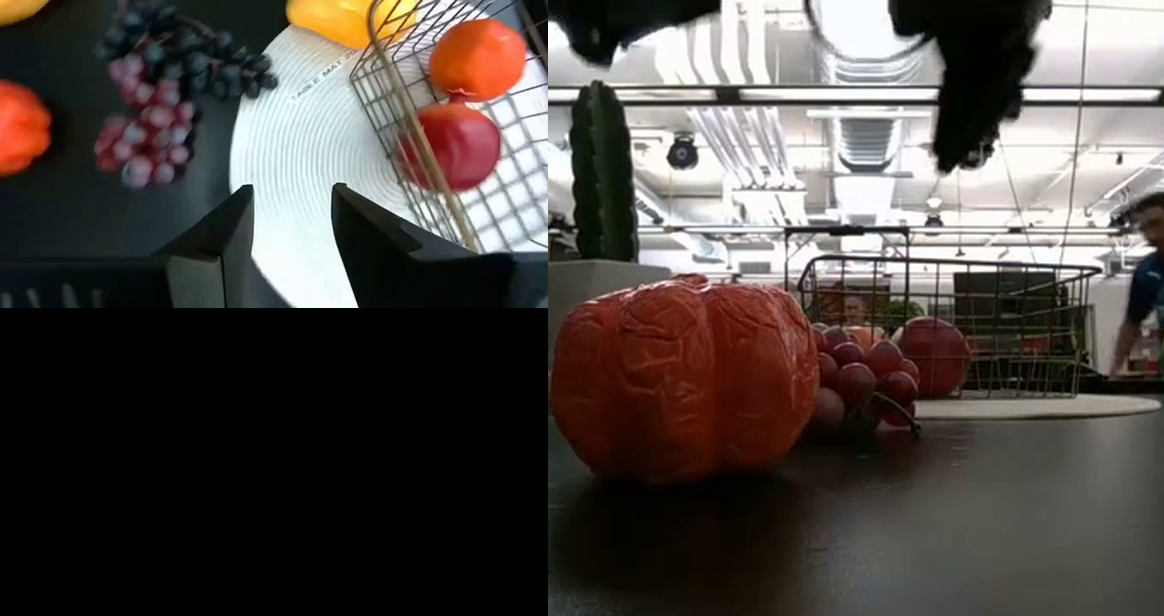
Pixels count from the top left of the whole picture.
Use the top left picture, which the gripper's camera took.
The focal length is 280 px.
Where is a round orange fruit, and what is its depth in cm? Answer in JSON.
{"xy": [477, 58], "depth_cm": 23.2}
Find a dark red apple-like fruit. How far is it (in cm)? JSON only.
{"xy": [458, 146], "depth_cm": 21.6}
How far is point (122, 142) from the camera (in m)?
0.228
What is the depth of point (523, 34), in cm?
30.3
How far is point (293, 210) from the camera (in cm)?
27.6
